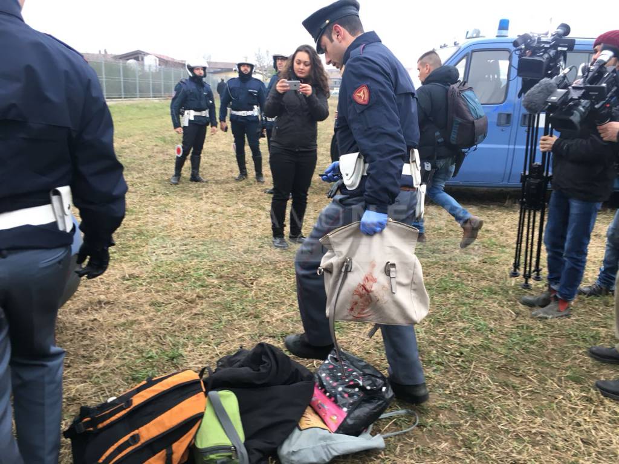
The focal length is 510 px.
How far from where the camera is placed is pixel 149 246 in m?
5.16

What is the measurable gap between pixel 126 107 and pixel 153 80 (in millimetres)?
11426

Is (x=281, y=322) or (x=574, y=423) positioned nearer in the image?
(x=574, y=423)

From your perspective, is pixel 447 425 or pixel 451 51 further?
pixel 451 51

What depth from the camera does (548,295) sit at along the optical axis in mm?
3912

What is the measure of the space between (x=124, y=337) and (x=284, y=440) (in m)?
1.59

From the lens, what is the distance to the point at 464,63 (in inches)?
260

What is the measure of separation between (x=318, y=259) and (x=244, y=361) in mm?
639

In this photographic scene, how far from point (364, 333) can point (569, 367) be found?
50.2 inches

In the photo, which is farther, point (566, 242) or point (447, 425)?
point (566, 242)

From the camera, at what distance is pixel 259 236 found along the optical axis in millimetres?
5656

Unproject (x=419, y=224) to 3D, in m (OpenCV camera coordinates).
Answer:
(1.15, -0.08, 5.29)

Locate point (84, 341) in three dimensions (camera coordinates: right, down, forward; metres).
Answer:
(-1.47, 0.71, 3.31)

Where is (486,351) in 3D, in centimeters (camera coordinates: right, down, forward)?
(115, 78, 330)

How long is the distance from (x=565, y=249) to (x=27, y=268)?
333 centimetres

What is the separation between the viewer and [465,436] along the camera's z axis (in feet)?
8.18

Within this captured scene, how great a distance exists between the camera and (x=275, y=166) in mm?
4879

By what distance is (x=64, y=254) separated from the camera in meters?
1.79

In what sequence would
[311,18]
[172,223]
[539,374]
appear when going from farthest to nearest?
[172,223] → [539,374] → [311,18]

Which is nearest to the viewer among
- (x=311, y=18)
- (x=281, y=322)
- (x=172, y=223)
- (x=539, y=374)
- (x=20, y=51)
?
(x=20, y=51)

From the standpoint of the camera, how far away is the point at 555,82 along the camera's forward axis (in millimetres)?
3408

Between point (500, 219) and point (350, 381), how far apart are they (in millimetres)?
4749

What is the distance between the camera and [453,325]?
3.63m
